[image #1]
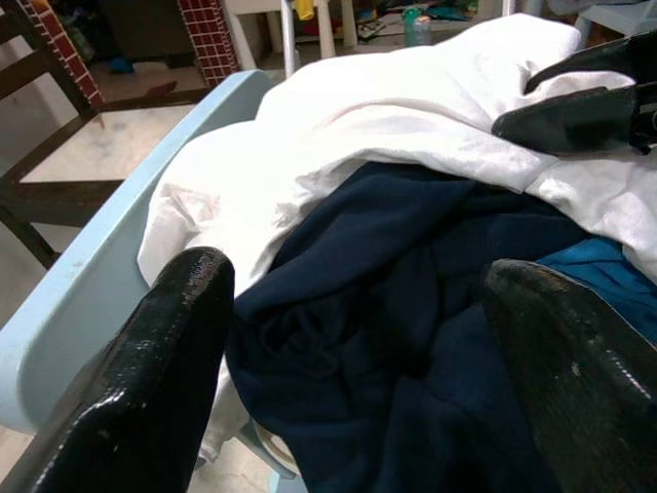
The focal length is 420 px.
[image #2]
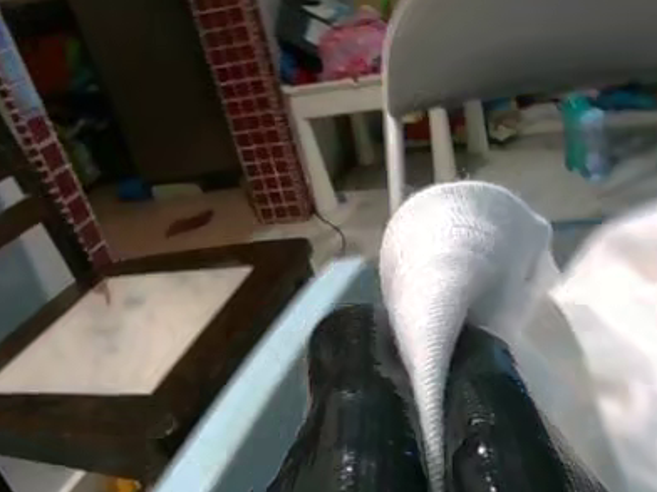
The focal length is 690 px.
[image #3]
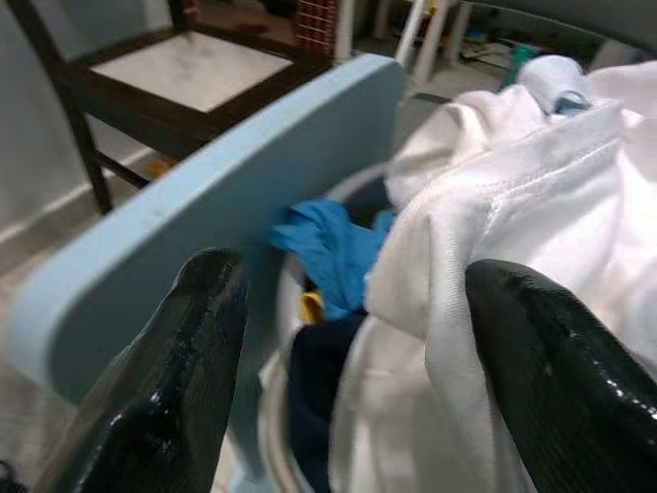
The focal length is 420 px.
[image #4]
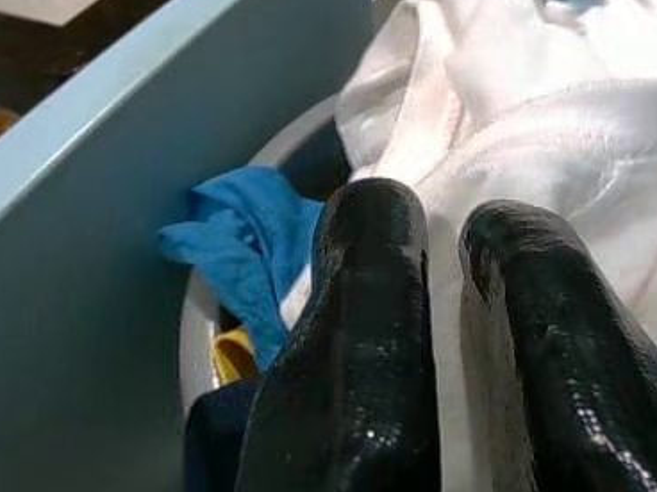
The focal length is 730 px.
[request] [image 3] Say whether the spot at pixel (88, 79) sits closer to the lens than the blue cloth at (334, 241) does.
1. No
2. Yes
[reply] 1
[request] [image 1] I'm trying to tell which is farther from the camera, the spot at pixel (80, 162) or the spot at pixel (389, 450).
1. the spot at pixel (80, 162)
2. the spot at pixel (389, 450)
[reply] 1
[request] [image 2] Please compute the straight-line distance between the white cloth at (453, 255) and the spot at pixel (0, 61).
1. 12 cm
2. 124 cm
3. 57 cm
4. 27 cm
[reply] 2
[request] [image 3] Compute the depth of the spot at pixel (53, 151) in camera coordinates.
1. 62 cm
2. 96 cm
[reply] 2
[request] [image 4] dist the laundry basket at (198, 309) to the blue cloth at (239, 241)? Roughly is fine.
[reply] 3 cm
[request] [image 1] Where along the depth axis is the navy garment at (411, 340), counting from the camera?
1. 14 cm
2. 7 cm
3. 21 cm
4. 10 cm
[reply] 3
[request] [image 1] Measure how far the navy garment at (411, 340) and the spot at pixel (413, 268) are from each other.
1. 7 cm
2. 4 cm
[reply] 2
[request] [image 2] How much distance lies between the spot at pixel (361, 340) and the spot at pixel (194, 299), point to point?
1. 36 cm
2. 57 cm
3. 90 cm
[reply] 3
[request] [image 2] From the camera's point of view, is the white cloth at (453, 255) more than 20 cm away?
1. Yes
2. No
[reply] 2
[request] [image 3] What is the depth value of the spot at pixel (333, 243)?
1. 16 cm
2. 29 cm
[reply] 2
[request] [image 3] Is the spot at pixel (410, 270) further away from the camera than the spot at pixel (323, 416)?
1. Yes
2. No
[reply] 2
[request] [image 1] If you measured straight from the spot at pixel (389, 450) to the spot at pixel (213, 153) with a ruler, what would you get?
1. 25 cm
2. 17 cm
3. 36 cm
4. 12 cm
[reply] 1
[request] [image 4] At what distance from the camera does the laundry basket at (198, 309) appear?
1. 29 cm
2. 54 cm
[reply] 1
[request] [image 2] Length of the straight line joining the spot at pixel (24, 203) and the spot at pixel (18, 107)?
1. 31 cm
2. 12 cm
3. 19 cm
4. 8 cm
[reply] 3
